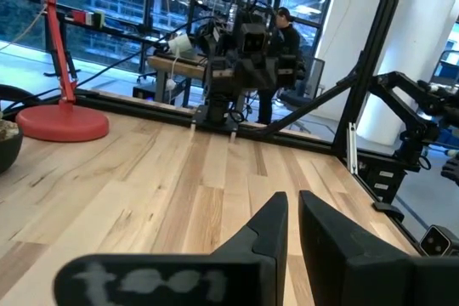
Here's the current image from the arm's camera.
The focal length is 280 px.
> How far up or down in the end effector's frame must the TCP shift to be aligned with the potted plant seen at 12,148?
6 centimeters down
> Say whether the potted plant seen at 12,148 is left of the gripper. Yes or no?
yes
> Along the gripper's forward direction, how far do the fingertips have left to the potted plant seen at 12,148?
about 25 centimeters
